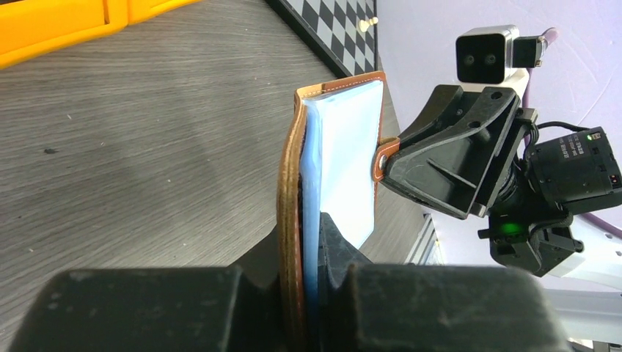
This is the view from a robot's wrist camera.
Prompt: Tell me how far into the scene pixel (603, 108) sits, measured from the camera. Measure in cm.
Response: 56.4

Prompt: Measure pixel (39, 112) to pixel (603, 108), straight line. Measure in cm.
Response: 79.0

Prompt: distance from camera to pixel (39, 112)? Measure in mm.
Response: 193

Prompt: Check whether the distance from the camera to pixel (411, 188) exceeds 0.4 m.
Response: No

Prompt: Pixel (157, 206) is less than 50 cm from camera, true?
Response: Yes

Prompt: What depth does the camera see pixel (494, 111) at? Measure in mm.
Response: 216

